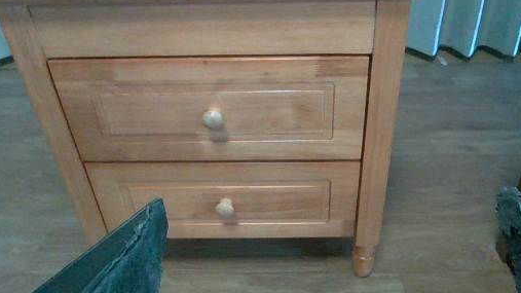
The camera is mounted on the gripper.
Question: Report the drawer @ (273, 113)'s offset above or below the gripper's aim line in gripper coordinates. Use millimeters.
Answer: 178 mm down

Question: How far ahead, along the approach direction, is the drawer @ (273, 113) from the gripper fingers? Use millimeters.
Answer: 360 mm

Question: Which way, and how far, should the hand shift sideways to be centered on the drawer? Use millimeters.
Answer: 33 mm left

